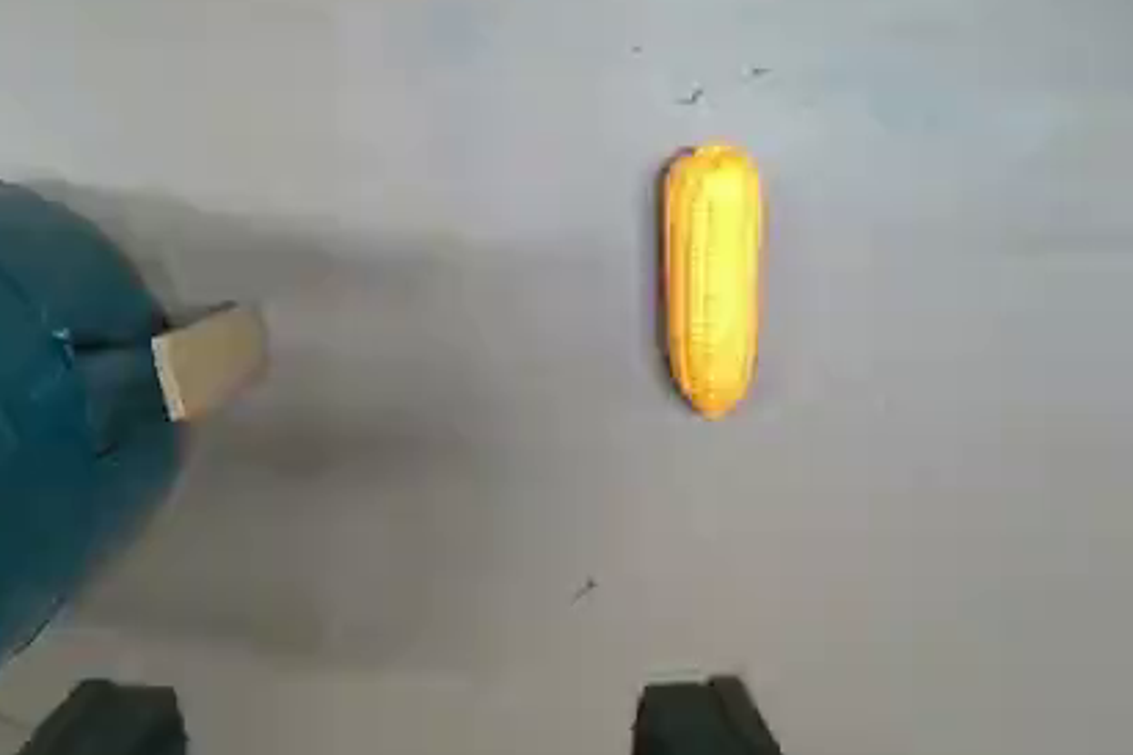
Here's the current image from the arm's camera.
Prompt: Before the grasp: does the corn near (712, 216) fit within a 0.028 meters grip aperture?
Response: no

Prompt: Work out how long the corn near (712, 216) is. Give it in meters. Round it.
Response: Looks like 0.13 meters.

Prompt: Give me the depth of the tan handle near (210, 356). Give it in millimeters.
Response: 475 millimeters from the camera.

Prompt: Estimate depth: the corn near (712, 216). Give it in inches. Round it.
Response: Looks like 20 inches.

